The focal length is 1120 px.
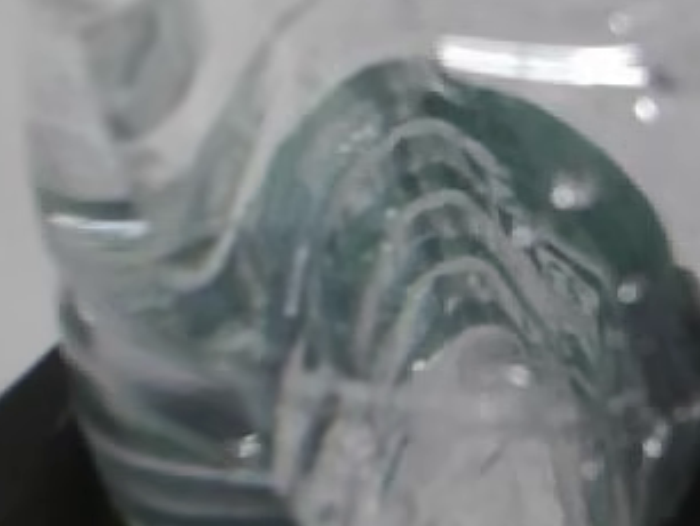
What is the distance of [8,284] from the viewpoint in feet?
0.855

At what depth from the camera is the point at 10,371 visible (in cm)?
25.5

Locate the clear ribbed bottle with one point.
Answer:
(408, 197)

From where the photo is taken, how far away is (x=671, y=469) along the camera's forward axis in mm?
103

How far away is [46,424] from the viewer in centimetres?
9.0

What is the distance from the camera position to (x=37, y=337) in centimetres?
26.6

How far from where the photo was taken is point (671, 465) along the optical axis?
0.103 meters

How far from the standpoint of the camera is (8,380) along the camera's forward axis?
0.254 meters
